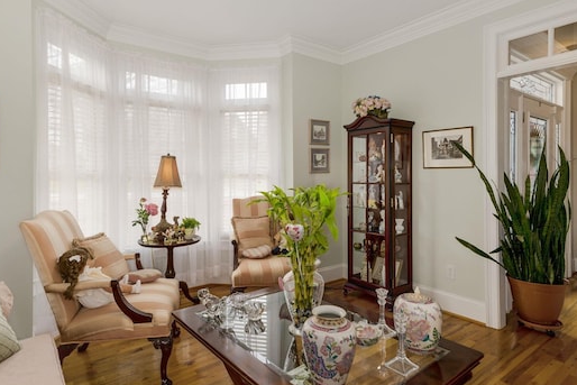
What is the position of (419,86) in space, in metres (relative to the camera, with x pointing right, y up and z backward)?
(1.32, 1.07, -3.45)

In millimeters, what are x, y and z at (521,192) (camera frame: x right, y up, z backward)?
(2349, 3, -3498)

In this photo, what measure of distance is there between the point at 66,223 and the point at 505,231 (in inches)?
133

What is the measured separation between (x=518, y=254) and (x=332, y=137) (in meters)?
2.25

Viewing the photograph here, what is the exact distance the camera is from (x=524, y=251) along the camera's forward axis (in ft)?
9.04

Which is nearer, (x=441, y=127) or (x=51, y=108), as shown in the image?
(x=51, y=108)

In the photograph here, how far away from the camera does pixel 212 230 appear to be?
3.96 meters

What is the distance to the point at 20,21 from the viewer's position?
2.25m

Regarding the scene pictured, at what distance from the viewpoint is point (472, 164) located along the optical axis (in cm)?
303

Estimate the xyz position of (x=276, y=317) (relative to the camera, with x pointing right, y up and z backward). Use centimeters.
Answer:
(-7, -70, -193)

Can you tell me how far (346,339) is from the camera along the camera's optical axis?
48.4 inches

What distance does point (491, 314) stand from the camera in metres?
2.98

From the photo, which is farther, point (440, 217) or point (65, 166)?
point (440, 217)

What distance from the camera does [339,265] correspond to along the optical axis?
4.30 metres

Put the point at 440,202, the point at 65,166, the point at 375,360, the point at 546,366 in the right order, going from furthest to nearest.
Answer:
the point at 440,202
the point at 65,166
the point at 546,366
the point at 375,360

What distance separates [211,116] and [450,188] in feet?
8.76

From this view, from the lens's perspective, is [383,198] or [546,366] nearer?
[546,366]

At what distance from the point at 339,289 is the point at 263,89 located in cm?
251

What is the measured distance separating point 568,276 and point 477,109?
9.24ft

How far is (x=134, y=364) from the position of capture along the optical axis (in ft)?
7.73

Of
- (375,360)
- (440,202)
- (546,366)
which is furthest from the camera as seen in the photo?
(440,202)

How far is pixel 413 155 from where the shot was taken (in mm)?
3565

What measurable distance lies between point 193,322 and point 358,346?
88 centimetres
